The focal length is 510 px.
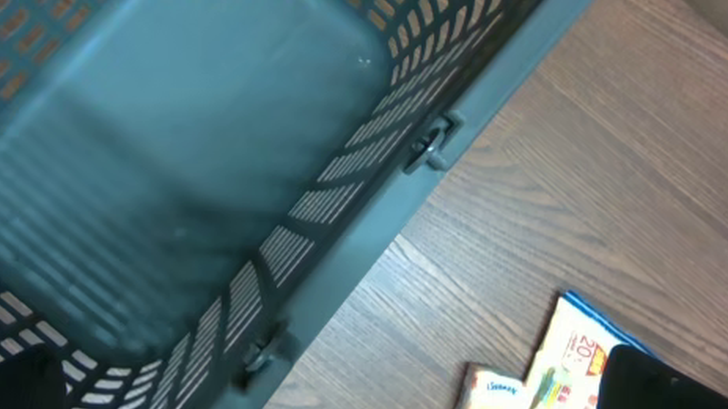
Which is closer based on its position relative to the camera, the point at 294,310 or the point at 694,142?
the point at 294,310

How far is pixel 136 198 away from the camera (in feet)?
1.36

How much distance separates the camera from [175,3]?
0.43 metres

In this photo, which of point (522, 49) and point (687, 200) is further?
point (687, 200)

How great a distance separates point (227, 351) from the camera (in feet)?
0.75

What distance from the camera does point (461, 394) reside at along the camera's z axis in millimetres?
479

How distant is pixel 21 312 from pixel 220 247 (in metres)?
0.16

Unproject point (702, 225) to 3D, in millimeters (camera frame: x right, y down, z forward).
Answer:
(334, 21, 533)

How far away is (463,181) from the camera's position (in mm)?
492

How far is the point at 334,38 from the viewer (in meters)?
0.45

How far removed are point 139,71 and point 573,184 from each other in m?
0.41

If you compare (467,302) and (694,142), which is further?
(694,142)

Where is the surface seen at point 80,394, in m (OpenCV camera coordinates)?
(-0.192, 0.129, 0.332)

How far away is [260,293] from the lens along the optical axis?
27.0 centimetres

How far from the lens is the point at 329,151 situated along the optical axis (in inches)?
17.46

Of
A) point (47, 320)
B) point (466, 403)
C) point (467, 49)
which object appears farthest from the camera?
point (466, 403)

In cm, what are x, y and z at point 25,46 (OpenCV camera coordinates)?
(-25.5, -11.9, 36.0)

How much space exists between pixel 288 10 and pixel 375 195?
0.31 meters

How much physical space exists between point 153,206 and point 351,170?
0.20 meters

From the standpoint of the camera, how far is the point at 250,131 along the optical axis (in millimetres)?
435

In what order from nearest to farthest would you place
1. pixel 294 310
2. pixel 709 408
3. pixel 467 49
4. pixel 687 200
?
pixel 709 408 < pixel 294 310 < pixel 467 49 < pixel 687 200

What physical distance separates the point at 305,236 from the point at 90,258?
0.759ft

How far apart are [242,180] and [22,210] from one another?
181 millimetres
